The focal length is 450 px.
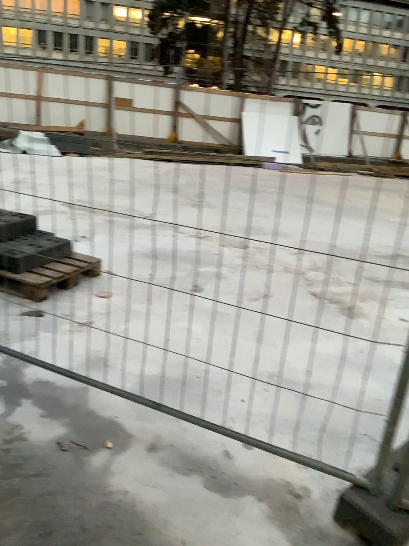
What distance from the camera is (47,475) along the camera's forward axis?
6.09 ft

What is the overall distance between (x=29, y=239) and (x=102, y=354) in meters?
1.72

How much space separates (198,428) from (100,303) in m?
1.63

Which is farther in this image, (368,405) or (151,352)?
(151,352)

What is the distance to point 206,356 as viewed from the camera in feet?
9.41

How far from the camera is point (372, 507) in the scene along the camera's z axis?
5.59 ft

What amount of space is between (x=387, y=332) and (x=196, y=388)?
1629 mm

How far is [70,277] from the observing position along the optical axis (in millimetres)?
3803

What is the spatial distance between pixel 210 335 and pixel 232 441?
106 cm

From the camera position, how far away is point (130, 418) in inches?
87.8

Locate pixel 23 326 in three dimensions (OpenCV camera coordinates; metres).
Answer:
(-1.22, 0.40, 3.07)

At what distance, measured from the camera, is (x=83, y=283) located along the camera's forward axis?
3869mm

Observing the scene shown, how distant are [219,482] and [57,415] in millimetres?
851

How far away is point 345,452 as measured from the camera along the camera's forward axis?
2.16 m

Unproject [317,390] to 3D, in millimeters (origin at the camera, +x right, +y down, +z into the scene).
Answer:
(666, 721, 2646)

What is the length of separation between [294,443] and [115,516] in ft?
2.97

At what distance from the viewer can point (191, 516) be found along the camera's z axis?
5.73 feet

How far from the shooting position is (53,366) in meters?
2.51

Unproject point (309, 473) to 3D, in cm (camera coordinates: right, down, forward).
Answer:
(47, 92, 201)
